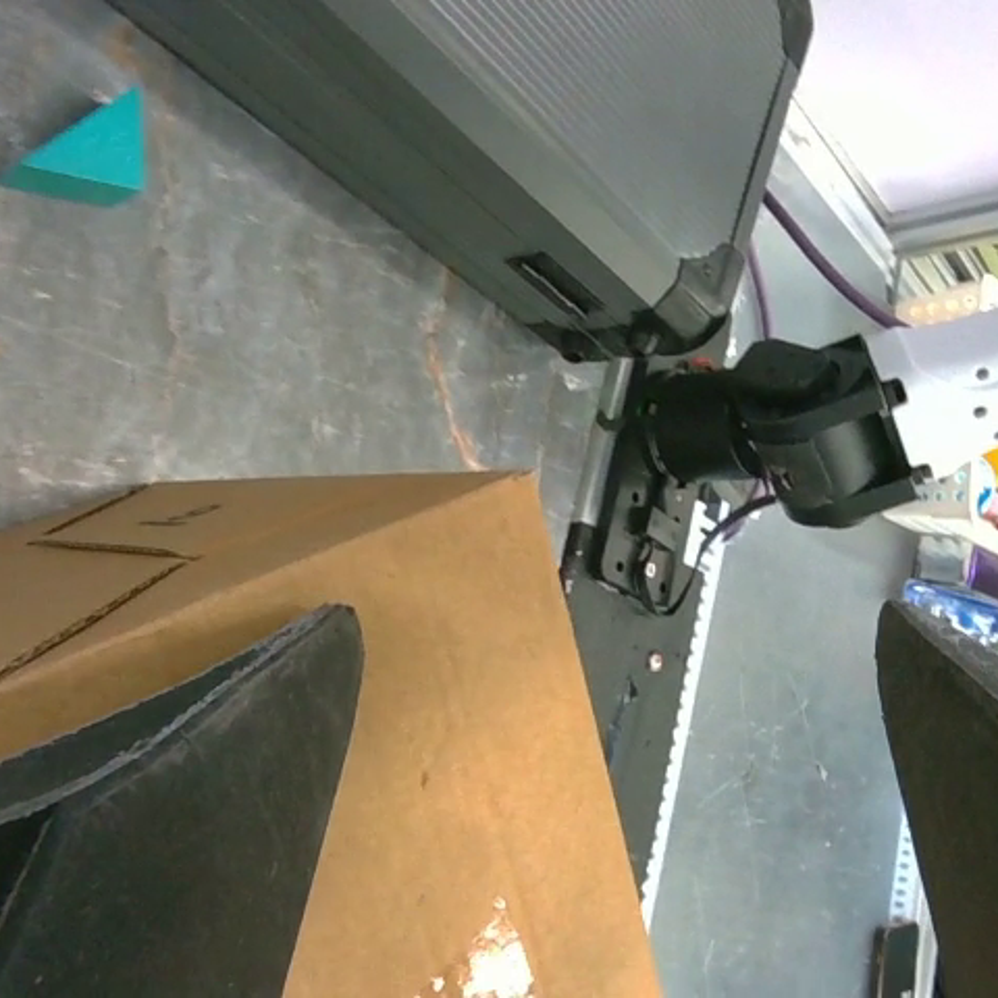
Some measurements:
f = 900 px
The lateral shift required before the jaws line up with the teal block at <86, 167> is 16 centimetres to the left.
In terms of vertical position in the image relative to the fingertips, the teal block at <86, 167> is further up.
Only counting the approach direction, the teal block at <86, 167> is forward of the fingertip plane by 18 centimetres.
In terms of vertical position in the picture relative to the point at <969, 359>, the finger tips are further down.
